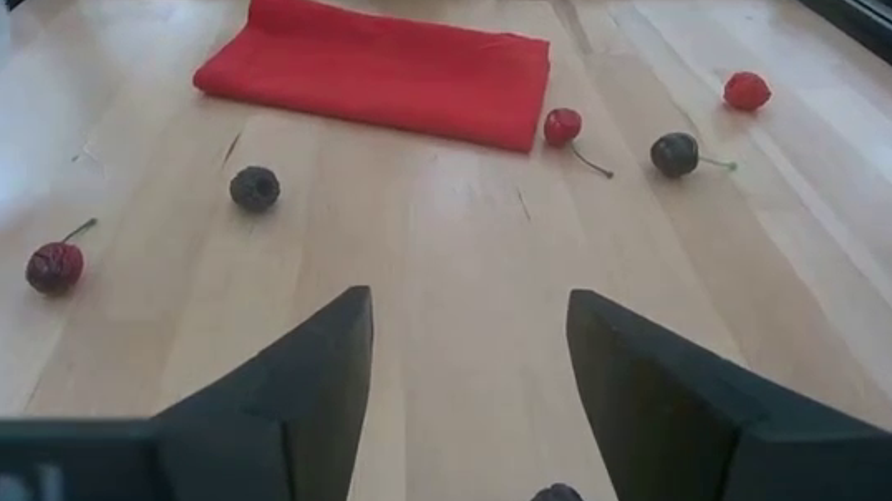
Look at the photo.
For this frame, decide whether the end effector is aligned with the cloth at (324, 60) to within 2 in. no
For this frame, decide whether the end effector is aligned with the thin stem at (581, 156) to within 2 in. no
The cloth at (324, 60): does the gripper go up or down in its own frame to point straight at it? up
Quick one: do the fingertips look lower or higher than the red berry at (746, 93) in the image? lower
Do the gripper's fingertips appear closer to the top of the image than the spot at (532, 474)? yes
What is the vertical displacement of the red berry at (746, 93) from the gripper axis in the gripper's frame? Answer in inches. 0.8 in up
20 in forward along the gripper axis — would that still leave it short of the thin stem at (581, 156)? no
